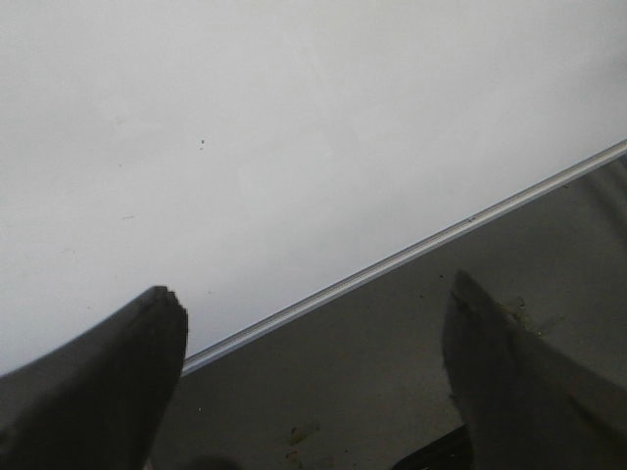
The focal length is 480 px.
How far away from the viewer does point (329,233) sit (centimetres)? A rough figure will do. 41
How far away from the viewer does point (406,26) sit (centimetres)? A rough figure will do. 33
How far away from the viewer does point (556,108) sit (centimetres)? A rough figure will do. 42
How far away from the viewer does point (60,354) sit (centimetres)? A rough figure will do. 8
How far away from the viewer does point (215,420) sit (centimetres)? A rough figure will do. 105
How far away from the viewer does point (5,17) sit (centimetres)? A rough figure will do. 25
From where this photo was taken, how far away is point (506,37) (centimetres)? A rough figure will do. 36
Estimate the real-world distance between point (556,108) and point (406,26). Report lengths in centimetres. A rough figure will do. 17
